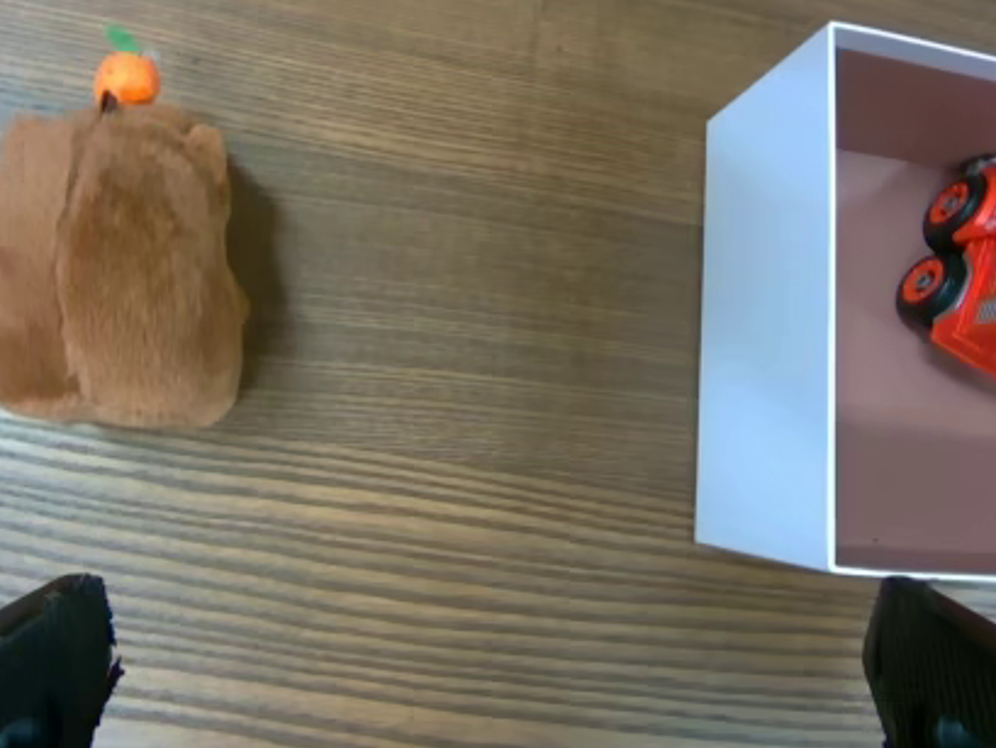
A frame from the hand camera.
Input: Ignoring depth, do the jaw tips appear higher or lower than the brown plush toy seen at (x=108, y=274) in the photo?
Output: lower
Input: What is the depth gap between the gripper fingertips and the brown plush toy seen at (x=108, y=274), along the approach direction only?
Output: approx. 13.3 centimetres
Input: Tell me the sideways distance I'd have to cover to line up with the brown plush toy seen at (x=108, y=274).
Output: left 10.7 centimetres
